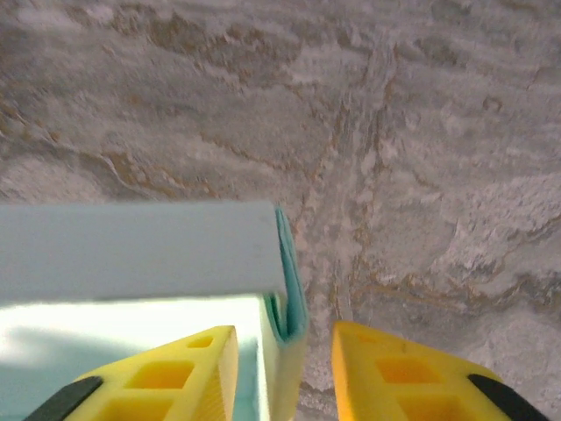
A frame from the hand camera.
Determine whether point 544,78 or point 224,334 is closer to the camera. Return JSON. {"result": "point 224,334"}
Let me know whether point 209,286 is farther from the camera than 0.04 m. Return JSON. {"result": true}
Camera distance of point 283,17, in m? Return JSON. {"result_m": 0.231}
